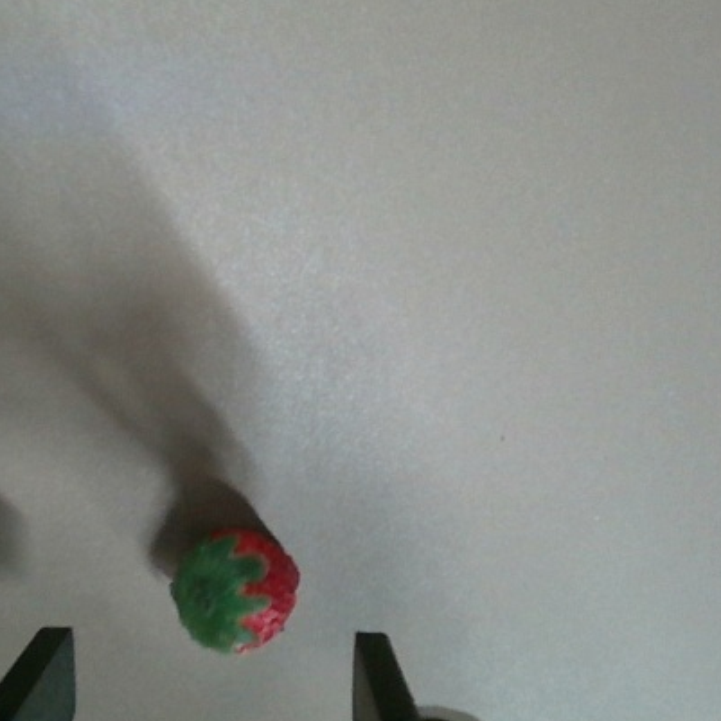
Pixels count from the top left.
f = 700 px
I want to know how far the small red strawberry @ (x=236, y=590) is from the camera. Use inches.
The small red strawberry @ (x=236, y=590) appears at a camera distance of 6.7 inches.
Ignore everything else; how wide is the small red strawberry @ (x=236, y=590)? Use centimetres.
The small red strawberry @ (x=236, y=590) measures 3.2 centimetres across.
